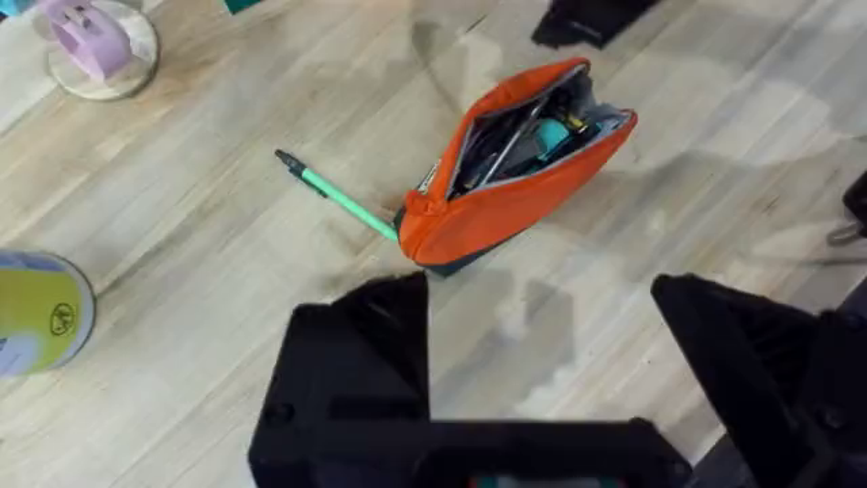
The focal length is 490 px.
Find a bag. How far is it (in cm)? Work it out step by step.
Pixel: (537, 137)
Opposite edges: (403, 250), (591, 91)
Size in pixels = √((591 − 403)² + (250 − 91)²) = 246 px
Actual size ≈ 22.4 cm
Distance = focal length × actual size / size in pixels = 490 × 22.4 / 246 = 44.6 cm
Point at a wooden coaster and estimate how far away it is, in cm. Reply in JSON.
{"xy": [128, 82], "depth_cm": 46.9}
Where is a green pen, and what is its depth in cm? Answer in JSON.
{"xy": [300, 170], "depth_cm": 46.8}
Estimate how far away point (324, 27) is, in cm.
49.2
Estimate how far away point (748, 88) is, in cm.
50.1
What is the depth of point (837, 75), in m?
0.507
